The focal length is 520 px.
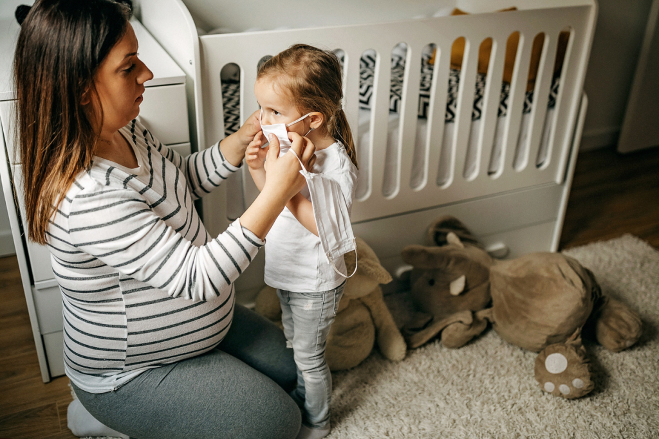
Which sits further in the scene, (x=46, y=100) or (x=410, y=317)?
(x=410, y=317)

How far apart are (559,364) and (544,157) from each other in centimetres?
75

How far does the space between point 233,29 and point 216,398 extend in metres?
1.40

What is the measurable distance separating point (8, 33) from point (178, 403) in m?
1.04

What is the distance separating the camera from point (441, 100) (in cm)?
151

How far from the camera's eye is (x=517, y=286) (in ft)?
4.78

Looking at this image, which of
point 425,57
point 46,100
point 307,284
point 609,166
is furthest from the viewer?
point 609,166

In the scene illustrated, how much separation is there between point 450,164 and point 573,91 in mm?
476

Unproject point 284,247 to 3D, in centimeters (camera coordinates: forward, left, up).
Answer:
(106, 9, -6)

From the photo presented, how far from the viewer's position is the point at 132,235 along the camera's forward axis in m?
0.80

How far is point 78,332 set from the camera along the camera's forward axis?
0.97 metres

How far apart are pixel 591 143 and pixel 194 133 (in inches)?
93.9

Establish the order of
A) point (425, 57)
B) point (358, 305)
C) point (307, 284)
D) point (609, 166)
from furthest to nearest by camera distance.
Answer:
point (609, 166), point (425, 57), point (358, 305), point (307, 284)

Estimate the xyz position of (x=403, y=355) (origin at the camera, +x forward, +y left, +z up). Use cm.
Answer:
(144, -20, -38)

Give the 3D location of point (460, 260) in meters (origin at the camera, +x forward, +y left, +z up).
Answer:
(1.54, -0.39, -0.12)

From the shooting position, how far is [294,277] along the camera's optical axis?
3.48 ft

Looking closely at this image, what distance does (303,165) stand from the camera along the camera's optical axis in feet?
2.85

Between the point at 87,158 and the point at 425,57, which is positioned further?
the point at 425,57

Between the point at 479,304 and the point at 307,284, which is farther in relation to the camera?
the point at 479,304

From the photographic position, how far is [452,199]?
5.54 feet

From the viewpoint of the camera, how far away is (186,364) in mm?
1030

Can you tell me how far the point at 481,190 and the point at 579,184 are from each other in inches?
41.6

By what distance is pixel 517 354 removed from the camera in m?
1.49
